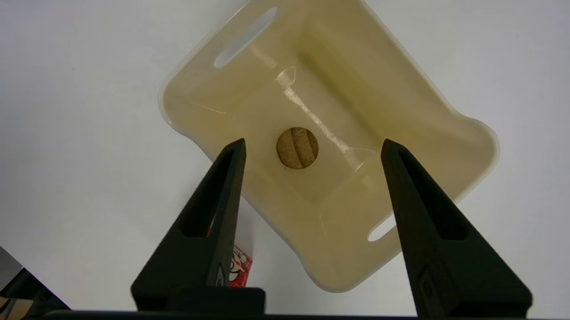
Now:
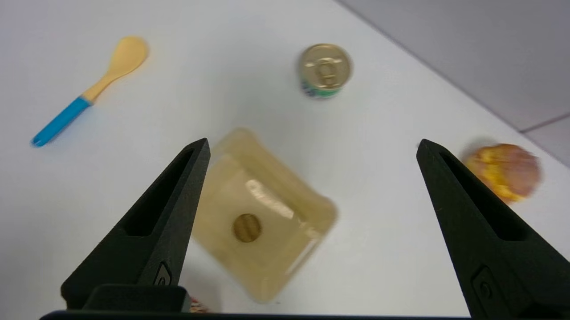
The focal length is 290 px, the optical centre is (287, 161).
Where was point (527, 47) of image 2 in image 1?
out of view
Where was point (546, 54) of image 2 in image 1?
out of view
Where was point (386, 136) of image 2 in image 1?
[535, 30]
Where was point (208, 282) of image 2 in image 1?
[239, 215]
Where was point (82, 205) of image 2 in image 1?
[68, 91]
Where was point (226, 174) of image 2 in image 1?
[273, 65]
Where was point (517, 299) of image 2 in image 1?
on the gripper
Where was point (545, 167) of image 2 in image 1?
out of view
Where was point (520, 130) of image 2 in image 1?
out of view
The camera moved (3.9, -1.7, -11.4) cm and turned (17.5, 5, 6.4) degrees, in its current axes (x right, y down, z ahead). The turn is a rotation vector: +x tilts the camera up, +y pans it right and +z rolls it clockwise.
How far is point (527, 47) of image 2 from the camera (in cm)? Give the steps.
Same point in image 1: out of view, so can't triangulate
Depth: about 30.8 cm
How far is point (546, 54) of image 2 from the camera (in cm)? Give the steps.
Same point in image 1: out of view, so can't triangulate
Depth: about 30.2 cm
